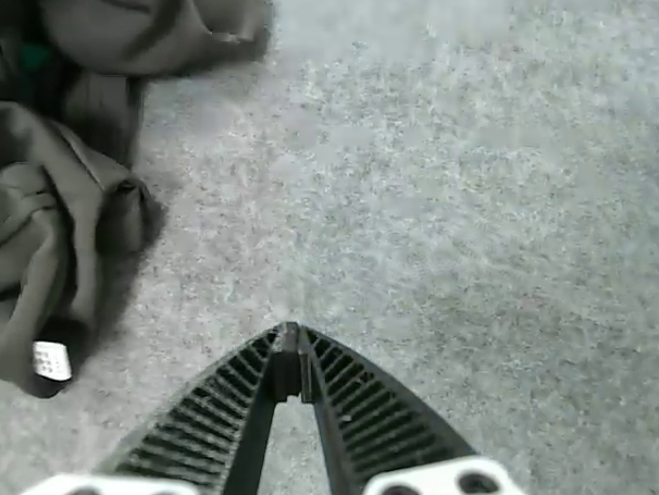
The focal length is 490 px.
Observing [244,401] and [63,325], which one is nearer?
[244,401]

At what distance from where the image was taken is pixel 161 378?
0.202m

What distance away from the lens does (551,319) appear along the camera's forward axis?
19.3 centimetres

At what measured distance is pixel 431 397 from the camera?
193 millimetres

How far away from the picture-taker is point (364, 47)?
8.49 inches

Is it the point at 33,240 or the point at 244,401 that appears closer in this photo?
the point at 244,401

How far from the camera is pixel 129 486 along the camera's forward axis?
72mm

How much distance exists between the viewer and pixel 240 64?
0.721 ft

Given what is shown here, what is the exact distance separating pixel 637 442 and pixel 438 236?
0.343 ft

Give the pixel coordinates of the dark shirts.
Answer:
(51,262)

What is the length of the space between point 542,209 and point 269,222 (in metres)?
0.111

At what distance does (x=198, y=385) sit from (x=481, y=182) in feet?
0.477

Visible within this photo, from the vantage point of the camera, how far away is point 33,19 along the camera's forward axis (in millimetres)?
197

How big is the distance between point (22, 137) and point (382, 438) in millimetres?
176

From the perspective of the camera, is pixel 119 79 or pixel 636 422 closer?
pixel 636 422

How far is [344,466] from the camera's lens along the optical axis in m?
0.082

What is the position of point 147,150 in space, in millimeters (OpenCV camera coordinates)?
(-80, -43, 218)

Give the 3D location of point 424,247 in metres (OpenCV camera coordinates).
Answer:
(0.039, 0.000, 0.201)
